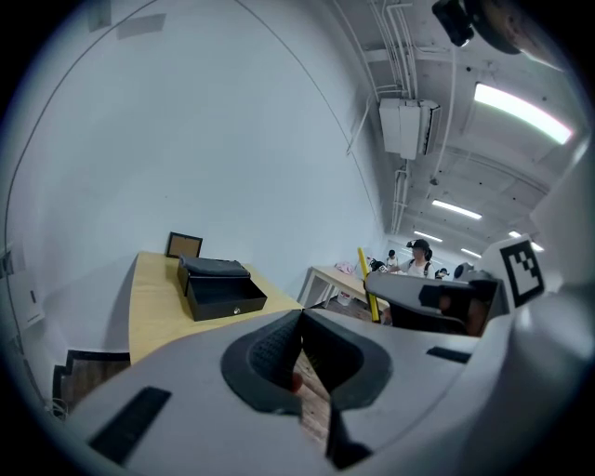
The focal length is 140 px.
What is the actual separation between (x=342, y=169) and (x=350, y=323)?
1616 mm

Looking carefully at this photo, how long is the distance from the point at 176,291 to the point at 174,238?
11.08 inches

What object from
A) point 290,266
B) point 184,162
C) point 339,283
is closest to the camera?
point 184,162

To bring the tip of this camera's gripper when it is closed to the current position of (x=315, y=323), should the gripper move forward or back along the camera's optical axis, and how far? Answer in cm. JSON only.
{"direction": "back", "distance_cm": 2.2}

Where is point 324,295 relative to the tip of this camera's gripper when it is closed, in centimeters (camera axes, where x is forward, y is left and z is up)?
(205.4, -39.8, -86.7)

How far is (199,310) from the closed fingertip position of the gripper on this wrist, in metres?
0.335

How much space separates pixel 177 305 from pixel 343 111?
1839 millimetres

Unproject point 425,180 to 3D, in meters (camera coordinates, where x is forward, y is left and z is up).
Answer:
(2.797, -3.293, 1.521)

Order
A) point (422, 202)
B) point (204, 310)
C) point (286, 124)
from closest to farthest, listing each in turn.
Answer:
1. point (204, 310)
2. point (286, 124)
3. point (422, 202)

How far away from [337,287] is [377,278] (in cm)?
135.3

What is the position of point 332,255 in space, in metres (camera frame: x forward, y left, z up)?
(1.888, -0.446, -0.229)

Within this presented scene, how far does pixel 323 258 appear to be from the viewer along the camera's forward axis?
1695mm

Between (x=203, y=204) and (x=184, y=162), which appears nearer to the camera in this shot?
(x=184, y=162)

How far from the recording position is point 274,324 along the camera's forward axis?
8.1cm

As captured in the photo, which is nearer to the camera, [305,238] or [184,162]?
[184,162]

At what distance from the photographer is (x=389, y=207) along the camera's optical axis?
13.241 feet

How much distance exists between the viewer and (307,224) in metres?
1.232

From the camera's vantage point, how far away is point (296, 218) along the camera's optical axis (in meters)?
1.094

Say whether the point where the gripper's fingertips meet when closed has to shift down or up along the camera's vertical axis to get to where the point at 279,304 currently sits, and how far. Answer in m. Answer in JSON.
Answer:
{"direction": "down", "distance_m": 0.223}

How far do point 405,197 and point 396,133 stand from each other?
6.289ft

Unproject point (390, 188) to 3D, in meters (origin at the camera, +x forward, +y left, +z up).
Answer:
(3.357, -2.513, 1.394)

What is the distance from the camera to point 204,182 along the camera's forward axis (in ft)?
1.774

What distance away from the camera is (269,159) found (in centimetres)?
74.9

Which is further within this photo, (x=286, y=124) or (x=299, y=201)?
(x=299, y=201)

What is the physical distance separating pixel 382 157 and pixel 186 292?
138.20 inches

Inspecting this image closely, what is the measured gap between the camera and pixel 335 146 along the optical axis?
1185 millimetres

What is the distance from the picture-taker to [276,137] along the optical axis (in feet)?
2.385
